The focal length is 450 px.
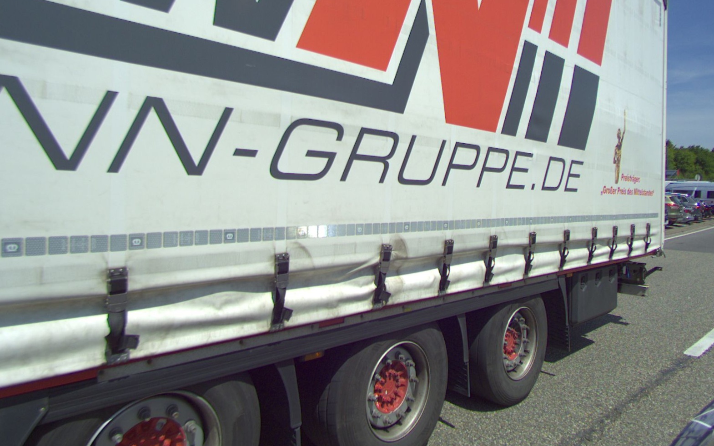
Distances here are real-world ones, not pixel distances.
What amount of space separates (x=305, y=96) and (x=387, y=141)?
0.42m

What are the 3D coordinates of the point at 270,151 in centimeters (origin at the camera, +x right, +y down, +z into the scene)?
(-32, -26, 165)

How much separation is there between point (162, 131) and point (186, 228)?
0.31 meters

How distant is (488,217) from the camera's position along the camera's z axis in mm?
2802

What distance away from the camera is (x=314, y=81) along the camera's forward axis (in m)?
1.66

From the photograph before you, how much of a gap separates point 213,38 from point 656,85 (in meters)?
5.27

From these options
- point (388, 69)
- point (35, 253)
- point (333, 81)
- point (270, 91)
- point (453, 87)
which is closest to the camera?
point (35, 253)

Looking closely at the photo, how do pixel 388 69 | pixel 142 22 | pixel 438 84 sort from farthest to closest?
pixel 438 84 > pixel 388 69 > pixel 142 22

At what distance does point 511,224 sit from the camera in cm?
297

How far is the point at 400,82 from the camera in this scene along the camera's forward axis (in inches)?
78.0

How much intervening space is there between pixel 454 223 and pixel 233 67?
173 centimetres

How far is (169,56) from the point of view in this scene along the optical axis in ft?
4.63

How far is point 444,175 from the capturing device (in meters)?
2.33

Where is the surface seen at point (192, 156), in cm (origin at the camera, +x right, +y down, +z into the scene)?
(-54, -21, 146)

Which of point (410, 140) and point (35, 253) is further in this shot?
point (410, 140)

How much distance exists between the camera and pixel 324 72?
170cm

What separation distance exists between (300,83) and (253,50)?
0.35m

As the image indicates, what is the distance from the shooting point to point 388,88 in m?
1.92

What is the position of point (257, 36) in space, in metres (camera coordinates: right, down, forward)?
(-0.34, -0.62, 1.52)

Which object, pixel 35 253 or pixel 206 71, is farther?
pixel 206 71

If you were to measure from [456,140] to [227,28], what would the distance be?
4.95ft

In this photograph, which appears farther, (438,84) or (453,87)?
(453,87)

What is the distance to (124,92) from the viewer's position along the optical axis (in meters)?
1.37
